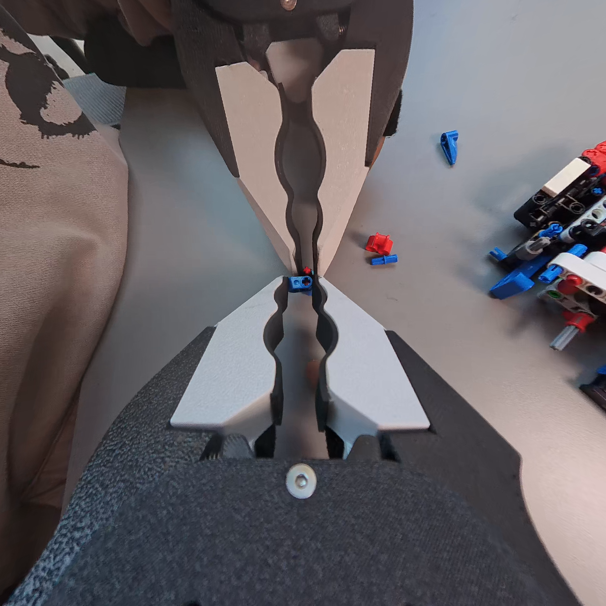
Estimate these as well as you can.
the surface at (x=430, y=399) distance from lens: 0.069 meters.
the surface at (x=393, y=30) distance from lens: 0.096 meters.
the surface at (x=234, y=223) distance from lens: 0.184 meters.
the surface at (x=509, y=144) distance from lens: 0.170 meters.
the surface at (x=28, y=510) distance from lens: 0.168 meters.
the surface at (x=205, y=396) distance from lens: 0.070 meters.
camera-to-surface at (x=265, y=146) distance: 0.115 meters.
